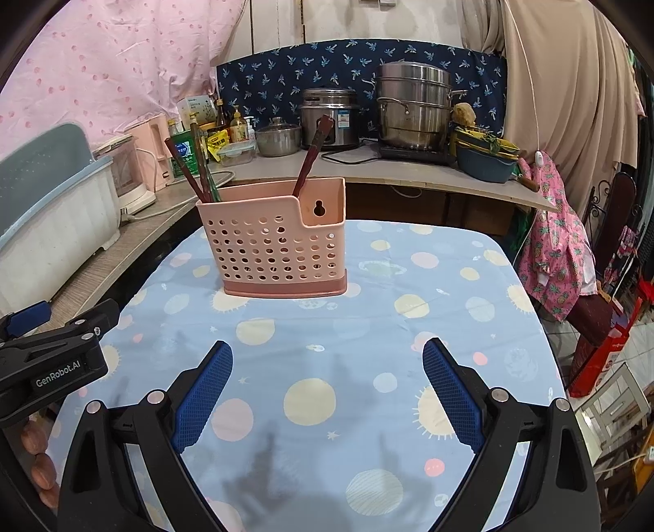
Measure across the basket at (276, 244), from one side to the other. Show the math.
Real size ≈ 16.0 cm
Edges: (270, 181), (274, 297)
Apparent size = √((274 - 270)² + (297 - 181)²) = 116 px
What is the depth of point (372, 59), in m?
0.813
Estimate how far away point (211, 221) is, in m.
0.290
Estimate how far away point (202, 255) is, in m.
0.449
